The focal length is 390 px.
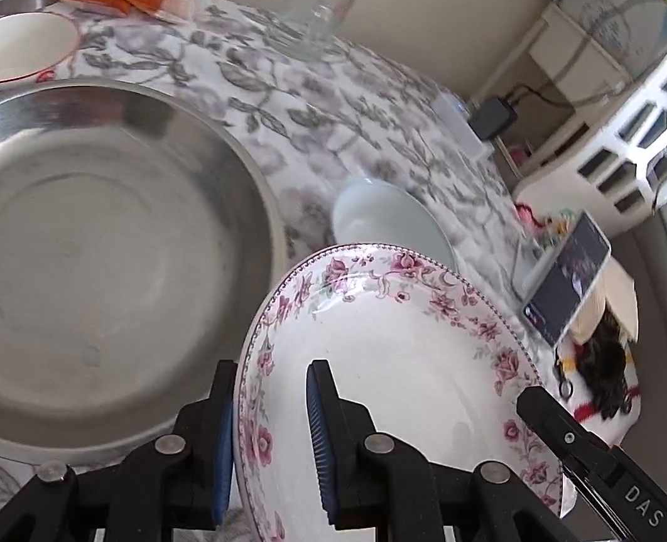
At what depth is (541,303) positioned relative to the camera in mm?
398

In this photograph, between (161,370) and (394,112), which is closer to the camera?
(161,370)

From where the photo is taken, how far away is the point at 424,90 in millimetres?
580

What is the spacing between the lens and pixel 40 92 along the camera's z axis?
0.570 feet

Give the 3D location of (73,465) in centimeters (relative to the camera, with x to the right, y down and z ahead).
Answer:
(-9.7, 7.7, 11.0)

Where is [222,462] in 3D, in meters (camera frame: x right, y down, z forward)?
(-0.023, 0.043, 0.076)

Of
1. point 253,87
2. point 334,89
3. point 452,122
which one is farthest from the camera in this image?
point 452,122

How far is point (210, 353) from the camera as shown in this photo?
7.37 inches

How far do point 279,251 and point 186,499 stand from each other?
0.505 ft

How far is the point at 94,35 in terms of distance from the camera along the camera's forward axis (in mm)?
280

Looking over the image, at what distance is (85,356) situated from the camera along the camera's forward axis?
15.9 cm

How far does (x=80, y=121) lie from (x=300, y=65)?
30.5 cm

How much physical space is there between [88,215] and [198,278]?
7.8 centimetres

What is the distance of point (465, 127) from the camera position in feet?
1.726

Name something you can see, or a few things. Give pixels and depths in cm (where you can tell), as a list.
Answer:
- large stainless steel basin (76,256): 17.9 cm
- red-rimmed bowl (10,52): 20.6 cm
- table (333,105): 41.3 cm
- drinking glass (314,8)
- floral-rimmed plate (396,374): 18.4 cm

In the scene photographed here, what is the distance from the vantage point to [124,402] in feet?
0.517

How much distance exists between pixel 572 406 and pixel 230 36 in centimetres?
63.0
